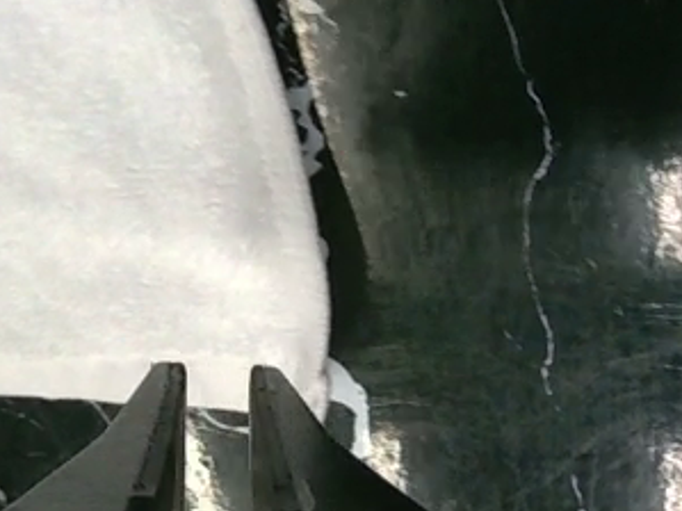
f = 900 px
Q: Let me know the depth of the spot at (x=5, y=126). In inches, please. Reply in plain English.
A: From the viewpoint of this photo, the spot at (x=5, y=126) is 7.7 in away.
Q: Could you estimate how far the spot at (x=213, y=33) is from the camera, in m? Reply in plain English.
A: The camera is separated from the spot at (x=213, y=33) by 0.166 m.
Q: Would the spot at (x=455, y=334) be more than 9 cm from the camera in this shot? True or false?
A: True.
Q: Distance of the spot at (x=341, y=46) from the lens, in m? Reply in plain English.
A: Seen from the camera, the spot at (x=341, y=46) lies at a depth of 0.168 m.
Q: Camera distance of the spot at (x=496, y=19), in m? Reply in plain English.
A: The spot at (x=496, y=19) appears at a camera distance of 0.157 m.
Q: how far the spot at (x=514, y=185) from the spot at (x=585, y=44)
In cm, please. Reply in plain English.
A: The real-world distance between the spot at (x=514, y=185) and the spot at (x=585, y=44) is approximately 2.9 cm.
